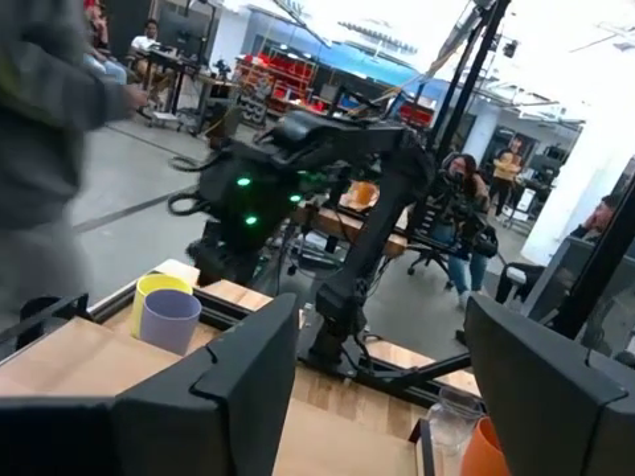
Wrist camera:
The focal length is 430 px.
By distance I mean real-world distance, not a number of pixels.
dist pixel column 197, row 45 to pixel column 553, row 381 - 516.0 cm
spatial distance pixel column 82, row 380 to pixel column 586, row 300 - 70.1 cm
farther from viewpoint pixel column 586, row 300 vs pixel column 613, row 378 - pixel column 586, row 300
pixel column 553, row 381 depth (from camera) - 6.7 cm
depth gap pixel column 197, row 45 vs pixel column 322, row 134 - 410.6 cm
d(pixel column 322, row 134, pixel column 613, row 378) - 47.8 cm
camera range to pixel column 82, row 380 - 41.8 cm
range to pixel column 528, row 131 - 461.9 cm
